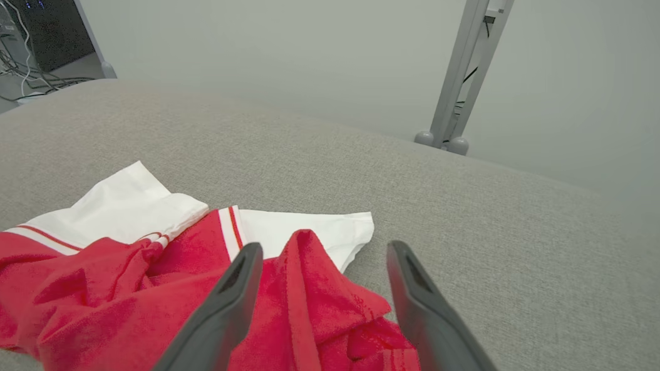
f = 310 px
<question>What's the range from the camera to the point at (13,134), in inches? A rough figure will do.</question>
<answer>15 inches</answer>
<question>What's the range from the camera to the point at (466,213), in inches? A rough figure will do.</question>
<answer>12 inches</answer>
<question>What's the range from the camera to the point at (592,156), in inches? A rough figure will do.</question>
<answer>23 inches</answer>
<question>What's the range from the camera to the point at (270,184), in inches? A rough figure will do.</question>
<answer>12 inches</answer>
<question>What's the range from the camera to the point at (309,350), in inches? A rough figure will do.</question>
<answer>5 inches</answer>
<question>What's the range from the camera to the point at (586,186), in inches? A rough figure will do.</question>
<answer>25 inches</answer>
